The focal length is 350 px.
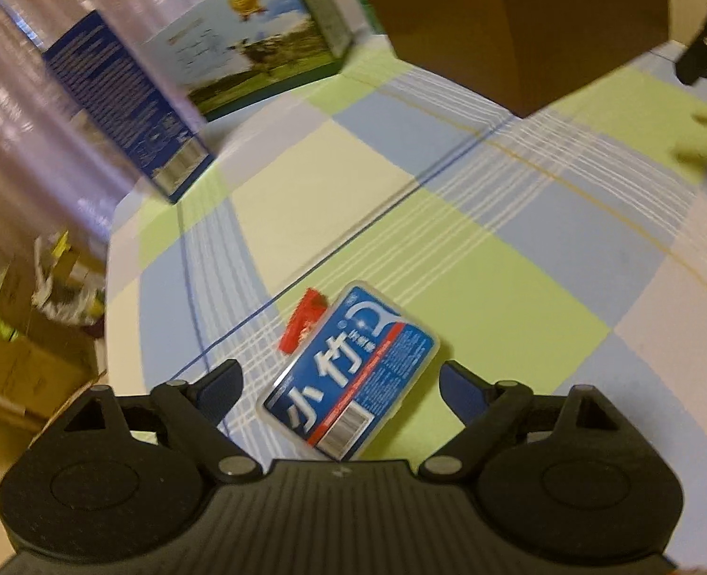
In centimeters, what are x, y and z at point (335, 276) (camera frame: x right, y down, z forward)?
(-1.3, -0.8, 25.0)

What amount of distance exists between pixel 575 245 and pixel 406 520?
0.649 ft

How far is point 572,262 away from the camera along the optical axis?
0.181 metres

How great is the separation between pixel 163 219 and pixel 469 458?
18.13 inches

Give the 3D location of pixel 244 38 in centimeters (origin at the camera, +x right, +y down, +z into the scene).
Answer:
(-15.6, -36.1, 39.9)

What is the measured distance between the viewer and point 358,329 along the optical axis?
0.541 ft

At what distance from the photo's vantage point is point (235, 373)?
0.128 metres

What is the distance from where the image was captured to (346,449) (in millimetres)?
150

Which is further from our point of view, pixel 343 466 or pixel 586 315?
pixel 586 315

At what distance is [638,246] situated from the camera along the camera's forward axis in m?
0.164

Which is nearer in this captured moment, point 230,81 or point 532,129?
point 532,129

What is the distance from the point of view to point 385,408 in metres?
0.156

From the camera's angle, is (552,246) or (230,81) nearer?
(552,246)

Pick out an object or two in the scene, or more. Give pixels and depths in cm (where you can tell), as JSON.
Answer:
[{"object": "blue label", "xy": [350, 372], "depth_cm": 15.9}, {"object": "small red packet", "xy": [302, 322]}]

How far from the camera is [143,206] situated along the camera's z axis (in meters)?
0.469

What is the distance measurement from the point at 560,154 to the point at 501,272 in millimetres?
119

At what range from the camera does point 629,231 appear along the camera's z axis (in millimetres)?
171

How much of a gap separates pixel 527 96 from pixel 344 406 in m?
0.276
